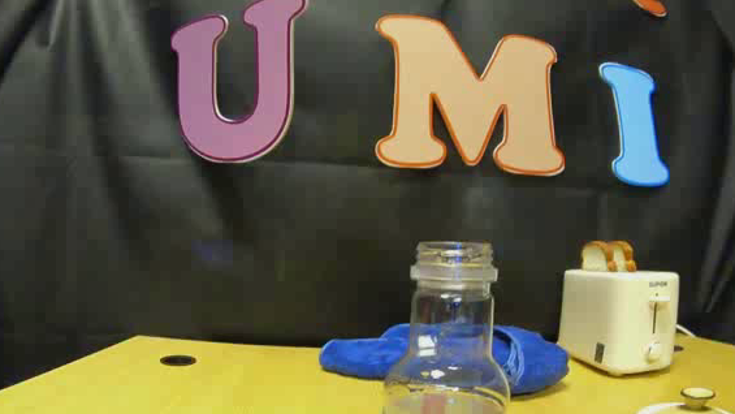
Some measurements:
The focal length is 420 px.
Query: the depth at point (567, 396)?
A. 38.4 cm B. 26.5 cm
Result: A. 38.4 cm
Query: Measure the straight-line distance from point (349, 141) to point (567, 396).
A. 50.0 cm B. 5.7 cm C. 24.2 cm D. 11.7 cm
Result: A. 50.0 cm
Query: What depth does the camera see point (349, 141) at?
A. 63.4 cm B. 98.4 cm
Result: A. 63.4 cm
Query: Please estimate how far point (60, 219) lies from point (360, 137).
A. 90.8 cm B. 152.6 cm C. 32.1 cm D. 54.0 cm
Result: D. 54.0 cm
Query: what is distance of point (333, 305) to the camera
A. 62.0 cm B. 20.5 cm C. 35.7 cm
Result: A. 62.0 cm
